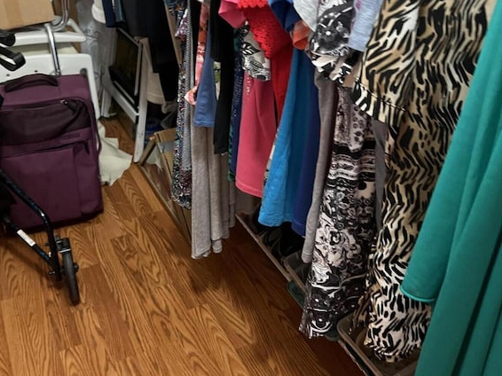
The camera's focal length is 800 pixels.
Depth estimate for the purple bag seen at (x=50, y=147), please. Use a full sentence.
Along the camera's viewing axis, the purple bag seen at (x=50, y=147) is 9.1 ft out.

